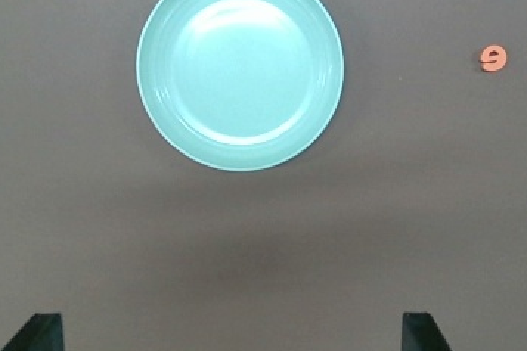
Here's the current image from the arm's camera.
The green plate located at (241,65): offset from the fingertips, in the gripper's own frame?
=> left by 1.9 cm, up by 7.0 cm, forward by 40.6 cm
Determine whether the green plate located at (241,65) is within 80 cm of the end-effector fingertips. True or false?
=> true
